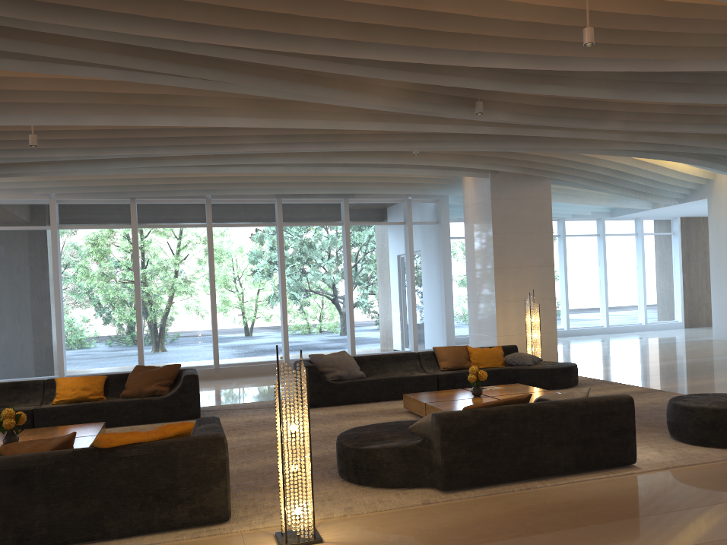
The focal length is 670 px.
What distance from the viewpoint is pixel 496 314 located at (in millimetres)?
12161

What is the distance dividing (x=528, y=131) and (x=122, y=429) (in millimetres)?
6348

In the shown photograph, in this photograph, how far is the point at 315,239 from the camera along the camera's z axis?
1407 centimetres

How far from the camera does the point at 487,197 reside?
40.6 ft

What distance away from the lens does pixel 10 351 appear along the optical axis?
1251 cm

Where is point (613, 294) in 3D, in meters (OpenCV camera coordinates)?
(7.66, 0.67, 20.36)

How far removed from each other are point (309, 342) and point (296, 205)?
9.28 feet

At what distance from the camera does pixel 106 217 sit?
13046 millimetres

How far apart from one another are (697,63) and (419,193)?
25.0 feet

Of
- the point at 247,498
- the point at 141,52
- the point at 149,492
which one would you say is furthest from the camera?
the point at 141,52

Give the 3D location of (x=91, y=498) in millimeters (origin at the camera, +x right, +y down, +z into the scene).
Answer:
(-1670, 1389, 4158)

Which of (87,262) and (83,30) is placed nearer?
(83,30)

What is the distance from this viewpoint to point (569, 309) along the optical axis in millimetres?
19938

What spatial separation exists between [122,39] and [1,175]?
6.22 m

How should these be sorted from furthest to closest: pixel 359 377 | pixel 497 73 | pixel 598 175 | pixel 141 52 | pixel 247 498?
1. pixel 598 175
2. pixel 359 377
3. pixel 497 73
4. pixel 141 52
5. pixel 247 498

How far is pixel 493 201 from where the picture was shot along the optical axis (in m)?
12.3

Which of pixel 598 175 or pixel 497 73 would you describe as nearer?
pixel 497 73

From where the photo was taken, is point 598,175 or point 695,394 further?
point 598,175

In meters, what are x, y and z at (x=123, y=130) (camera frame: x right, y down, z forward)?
(-3.11, -1.84, 8.99)

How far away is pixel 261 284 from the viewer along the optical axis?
13744 millimetres

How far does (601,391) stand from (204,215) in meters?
8.26

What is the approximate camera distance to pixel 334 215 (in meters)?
14.2

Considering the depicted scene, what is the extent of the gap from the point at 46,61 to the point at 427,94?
3759 mm
